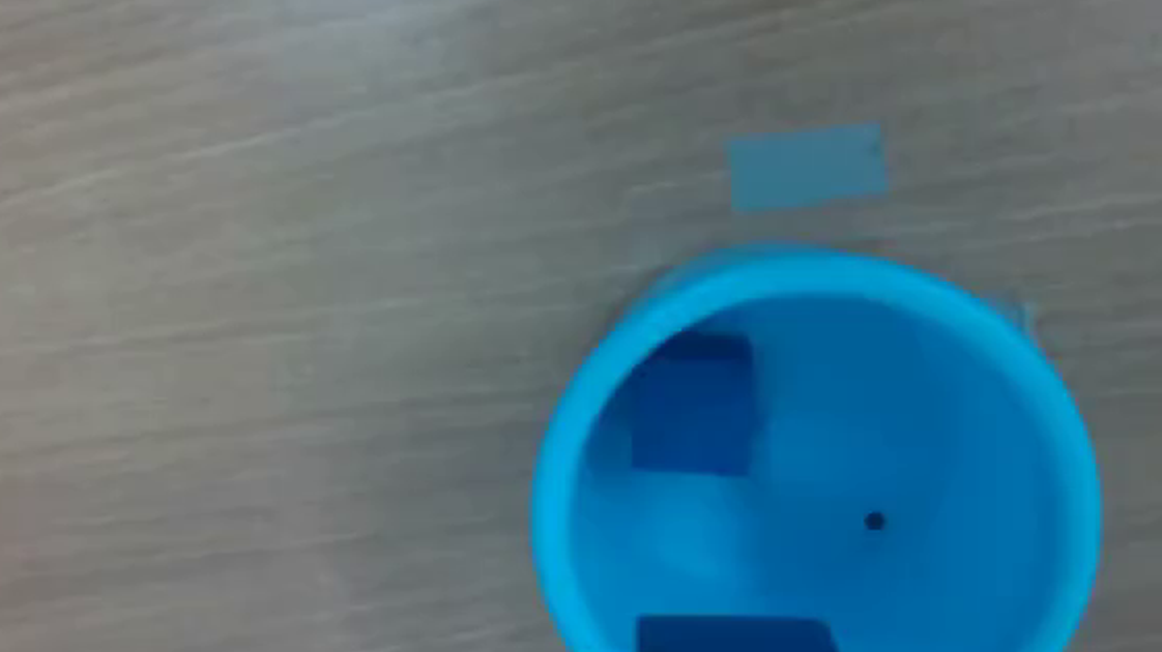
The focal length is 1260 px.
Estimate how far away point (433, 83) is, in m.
0.292
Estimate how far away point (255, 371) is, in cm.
31.1
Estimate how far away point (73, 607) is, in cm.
33.0
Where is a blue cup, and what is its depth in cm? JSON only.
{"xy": [815, 433], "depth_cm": 29.3}
